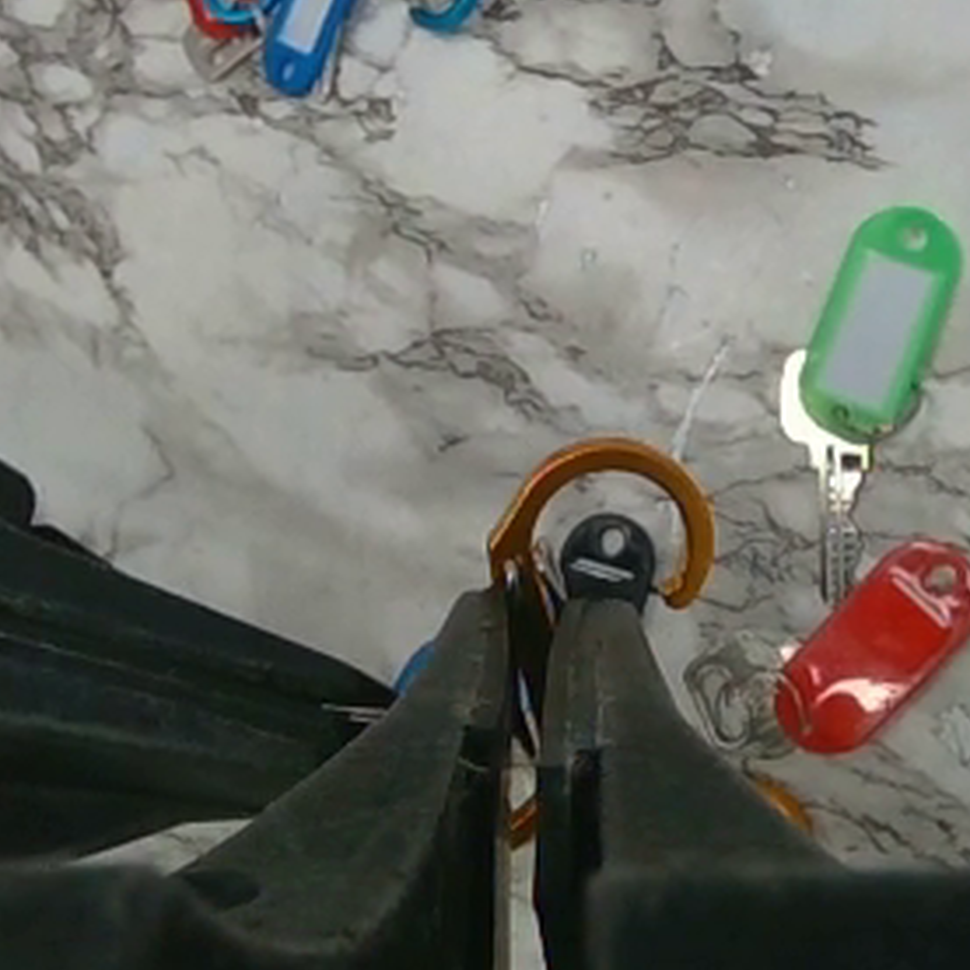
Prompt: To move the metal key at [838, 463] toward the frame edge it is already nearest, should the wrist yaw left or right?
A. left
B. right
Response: A.

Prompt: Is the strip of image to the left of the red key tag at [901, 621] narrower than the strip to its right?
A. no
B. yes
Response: A.

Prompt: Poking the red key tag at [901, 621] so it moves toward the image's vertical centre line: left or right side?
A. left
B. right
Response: B.

